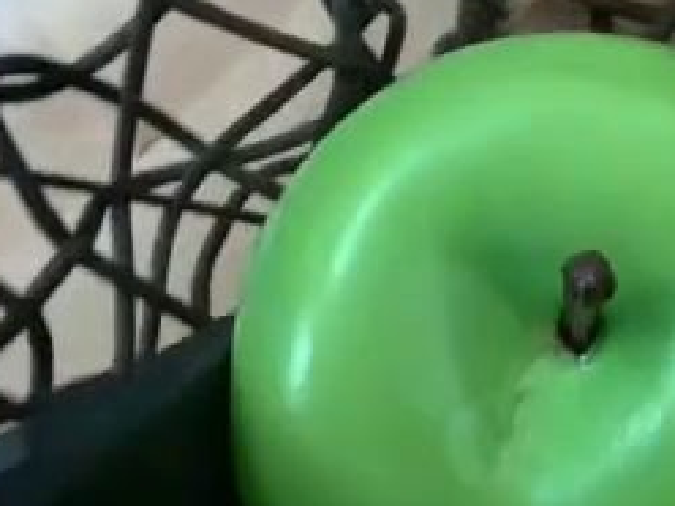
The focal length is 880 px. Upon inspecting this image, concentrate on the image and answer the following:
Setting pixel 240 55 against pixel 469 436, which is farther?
pixel 240 55

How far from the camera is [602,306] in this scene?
8.2 centimetres

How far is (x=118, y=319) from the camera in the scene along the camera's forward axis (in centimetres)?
22.3

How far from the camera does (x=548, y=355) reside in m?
0.08

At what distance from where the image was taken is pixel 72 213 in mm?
235

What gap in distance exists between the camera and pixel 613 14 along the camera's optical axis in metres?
0.19

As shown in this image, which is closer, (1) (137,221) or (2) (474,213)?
(2) (474,213)

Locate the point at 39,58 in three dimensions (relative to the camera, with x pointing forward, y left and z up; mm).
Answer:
(242, 75, 51)

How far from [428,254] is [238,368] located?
0.078ft

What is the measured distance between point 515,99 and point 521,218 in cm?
1.3

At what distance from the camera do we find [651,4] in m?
0.19

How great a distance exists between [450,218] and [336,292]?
13mm

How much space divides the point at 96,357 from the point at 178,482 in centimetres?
14.6

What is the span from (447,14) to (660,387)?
0.14m

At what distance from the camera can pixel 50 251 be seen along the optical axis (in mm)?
233

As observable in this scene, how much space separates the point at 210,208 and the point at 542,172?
0.480 ft

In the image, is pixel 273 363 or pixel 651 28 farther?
pixel 651 28

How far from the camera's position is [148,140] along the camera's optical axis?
0.23 meters

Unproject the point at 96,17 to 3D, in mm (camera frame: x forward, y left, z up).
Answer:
(237, 60, 61)

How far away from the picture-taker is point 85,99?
236 millimetres

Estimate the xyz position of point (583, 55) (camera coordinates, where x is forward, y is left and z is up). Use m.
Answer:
(0.090, -0.026, 0.021)
